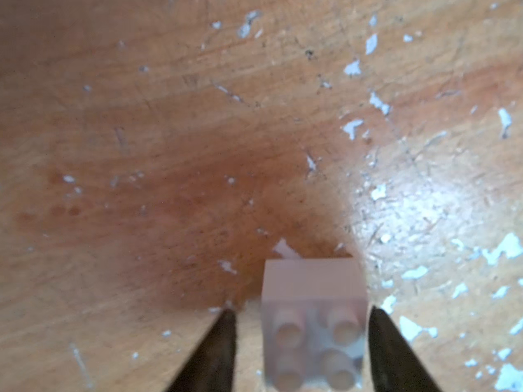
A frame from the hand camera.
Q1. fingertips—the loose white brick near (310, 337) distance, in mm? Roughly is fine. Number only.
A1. 12

